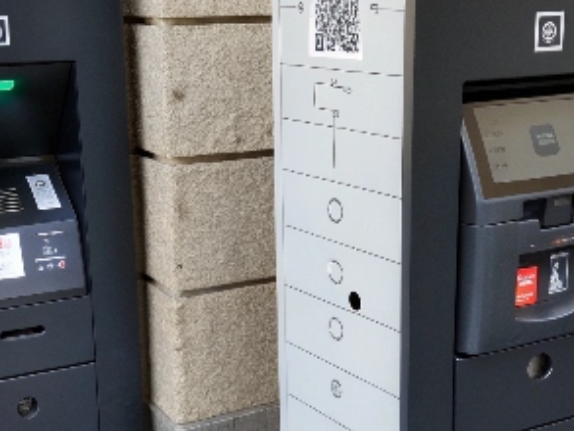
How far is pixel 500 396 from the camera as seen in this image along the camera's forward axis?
2322 millimetres

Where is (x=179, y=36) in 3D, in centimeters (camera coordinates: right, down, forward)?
(-34, -57, 310)

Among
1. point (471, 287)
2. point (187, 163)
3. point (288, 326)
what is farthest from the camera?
point (187, 163)

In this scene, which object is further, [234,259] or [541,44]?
[234,259]

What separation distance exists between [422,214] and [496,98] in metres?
0.37

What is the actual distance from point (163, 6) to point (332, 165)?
40.3 inches

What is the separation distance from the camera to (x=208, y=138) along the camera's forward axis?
3.20 meters

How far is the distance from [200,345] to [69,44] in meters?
1.08

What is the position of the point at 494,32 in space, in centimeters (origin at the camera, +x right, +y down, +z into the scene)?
(45, -40, 213)

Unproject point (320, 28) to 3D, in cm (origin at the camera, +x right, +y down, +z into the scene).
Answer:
(8, -44, 230)

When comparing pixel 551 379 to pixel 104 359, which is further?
pixel 104 359

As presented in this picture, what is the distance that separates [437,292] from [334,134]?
45cm

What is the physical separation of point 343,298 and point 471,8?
75 cm

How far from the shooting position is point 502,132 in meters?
2.19

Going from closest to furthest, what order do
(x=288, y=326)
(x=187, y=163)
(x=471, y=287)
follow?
(x=471, y=287) → (x=288, y=326) → (x=187, y=163)

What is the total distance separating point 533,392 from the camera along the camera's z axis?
93.3 inches

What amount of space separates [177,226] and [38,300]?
0.52 metres

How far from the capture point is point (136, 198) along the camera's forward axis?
137 inches

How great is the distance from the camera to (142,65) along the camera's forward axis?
10.8 ft

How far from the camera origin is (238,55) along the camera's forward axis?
10.5 ft

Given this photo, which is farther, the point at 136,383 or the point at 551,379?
the point at 136,383

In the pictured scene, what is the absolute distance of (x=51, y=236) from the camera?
3248mm

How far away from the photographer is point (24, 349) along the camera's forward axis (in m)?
3.25
